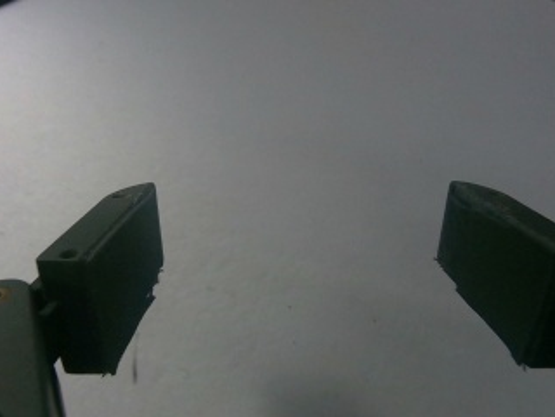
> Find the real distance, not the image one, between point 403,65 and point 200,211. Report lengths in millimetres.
approx. 131 mm
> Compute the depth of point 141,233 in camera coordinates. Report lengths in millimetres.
approx. 85 mm
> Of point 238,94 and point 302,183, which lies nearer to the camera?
point 302,183
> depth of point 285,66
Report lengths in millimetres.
approx. 191 mm
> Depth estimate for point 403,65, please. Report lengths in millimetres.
approx. 196 mm
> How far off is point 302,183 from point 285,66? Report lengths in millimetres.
approx. 71 mm
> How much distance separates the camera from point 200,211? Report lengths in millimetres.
approx. 148 mm
